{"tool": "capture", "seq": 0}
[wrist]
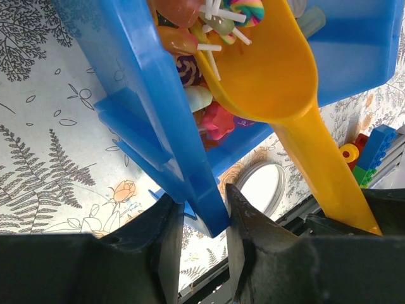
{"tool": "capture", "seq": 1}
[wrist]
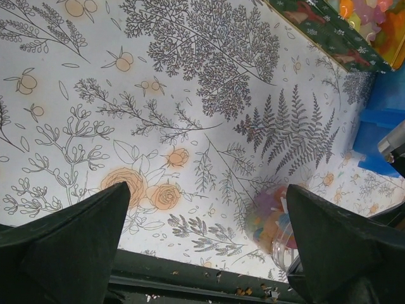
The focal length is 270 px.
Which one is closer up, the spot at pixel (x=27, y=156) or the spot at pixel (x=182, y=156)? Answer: the spot at pixel (x=27, y=156)
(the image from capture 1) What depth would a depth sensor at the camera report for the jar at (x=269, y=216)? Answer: 29.0 cm
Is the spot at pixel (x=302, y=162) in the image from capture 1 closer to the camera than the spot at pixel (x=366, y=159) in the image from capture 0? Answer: yes
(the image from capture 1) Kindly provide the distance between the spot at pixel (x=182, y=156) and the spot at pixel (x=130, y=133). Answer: 5.3 cm
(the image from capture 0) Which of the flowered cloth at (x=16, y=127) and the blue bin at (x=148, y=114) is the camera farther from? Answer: the flowered cloth
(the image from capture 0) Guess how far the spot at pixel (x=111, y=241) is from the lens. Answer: 7.0 cm
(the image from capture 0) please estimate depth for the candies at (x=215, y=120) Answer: 15.5 cm
